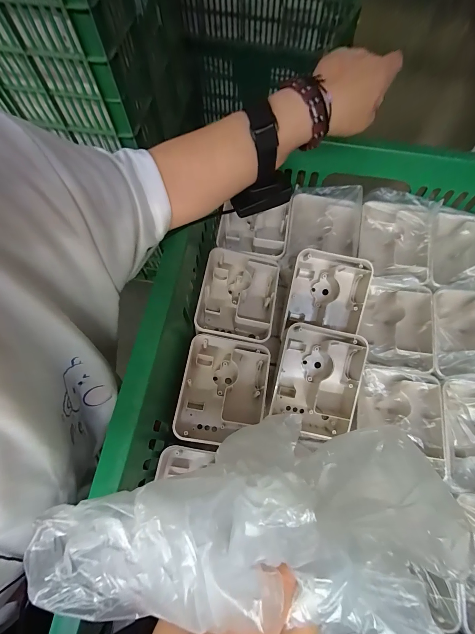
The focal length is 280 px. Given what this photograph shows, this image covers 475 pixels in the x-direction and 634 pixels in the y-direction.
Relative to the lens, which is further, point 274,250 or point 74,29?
point 74,29

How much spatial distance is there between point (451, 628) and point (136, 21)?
1.027m

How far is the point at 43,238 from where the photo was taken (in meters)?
0.200

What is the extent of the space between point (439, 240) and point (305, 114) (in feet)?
0.973

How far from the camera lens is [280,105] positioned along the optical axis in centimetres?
29.8

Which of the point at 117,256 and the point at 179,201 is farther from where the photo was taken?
the point at 179,201

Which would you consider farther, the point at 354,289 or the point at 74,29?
the point at 74,29

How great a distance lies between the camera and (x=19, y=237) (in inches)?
7.28

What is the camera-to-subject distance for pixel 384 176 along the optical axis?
424 mm

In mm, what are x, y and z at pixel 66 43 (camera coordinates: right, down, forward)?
(-282, -441, 567)

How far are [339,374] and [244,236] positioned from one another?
0.256m

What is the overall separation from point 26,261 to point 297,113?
0.264 m

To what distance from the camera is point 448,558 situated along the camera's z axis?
5.87 inches

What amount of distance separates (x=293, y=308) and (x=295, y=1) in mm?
1094

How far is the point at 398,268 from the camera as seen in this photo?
15.74 inches

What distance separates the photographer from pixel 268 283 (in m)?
0.425

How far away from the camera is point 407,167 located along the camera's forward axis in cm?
41.1

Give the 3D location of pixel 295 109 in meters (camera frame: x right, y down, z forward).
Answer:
(0.057, -0.185, 0.294)

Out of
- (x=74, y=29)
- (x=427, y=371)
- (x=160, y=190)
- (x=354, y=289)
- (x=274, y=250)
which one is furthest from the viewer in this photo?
(x=74, y=29)

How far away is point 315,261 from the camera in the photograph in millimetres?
398

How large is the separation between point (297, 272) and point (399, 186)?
19.9 centimetres

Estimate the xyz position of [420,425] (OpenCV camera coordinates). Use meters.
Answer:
(0.230, 0.140, 0.323)

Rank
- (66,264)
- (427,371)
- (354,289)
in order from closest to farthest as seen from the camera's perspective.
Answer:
(66,264) < (427,371) < (354,289)
